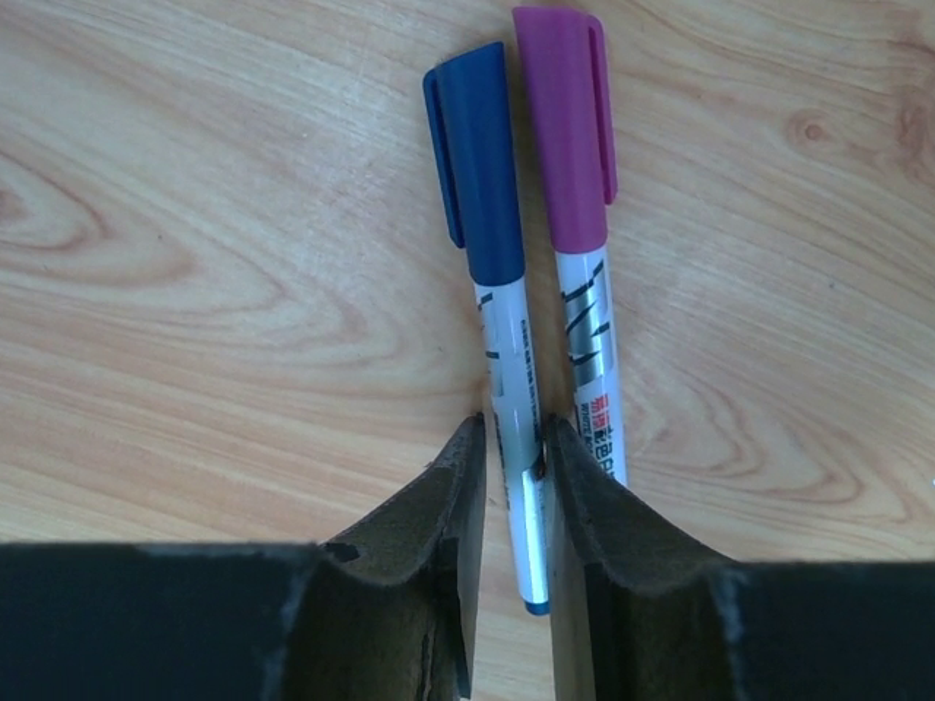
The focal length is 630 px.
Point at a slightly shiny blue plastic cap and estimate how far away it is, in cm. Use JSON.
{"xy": [466, 83], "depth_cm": 10.2}
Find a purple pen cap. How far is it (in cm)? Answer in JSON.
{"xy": [560, 40], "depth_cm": 10.0}
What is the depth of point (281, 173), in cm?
12.1
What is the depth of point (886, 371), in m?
0.14
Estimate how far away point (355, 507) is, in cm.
16.5
